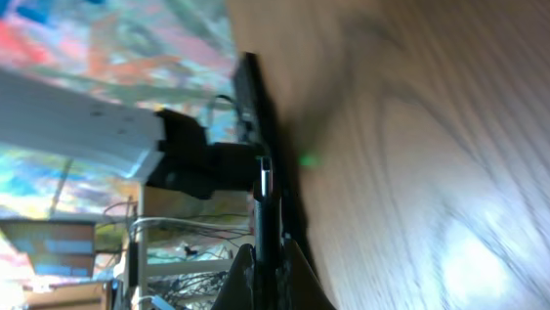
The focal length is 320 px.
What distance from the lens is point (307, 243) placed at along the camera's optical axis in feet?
1.188

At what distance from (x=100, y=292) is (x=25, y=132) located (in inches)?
153.05

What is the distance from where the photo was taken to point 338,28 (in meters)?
0.341

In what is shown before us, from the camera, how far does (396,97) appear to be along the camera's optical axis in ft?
0.886

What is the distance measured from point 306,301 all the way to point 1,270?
3098 mm

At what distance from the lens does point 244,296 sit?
68 mm

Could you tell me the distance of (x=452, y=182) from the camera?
0.223 meters

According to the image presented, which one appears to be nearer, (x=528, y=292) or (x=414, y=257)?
(x=528, y=292)

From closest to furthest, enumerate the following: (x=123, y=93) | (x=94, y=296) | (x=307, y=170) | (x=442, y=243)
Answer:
1. (x=442, y=243)
2. (x=307, y=170)
3. (x=123, y=93)
4. (x=94, y=296)

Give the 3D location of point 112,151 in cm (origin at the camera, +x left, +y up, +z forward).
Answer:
(15.2, 0.4, 28.9)

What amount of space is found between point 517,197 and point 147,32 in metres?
0.901

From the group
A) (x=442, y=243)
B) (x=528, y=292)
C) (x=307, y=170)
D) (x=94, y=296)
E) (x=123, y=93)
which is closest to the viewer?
(x=528, y=292)

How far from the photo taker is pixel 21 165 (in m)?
1.259

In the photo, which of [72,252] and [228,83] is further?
[72,252]

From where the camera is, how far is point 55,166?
1311mm

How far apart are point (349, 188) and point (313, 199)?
2.35 inches

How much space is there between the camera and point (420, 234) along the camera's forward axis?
0.241 m

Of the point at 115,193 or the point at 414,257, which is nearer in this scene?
the point at 414,257

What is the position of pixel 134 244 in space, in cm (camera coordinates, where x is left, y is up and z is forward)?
(61.7, -39.4, 136.0)

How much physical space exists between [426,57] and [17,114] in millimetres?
325

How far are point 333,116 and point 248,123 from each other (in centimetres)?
14.9

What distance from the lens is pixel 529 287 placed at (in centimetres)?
18.2

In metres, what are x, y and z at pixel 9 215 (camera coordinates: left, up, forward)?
(1.393, -0.318, 1.580)
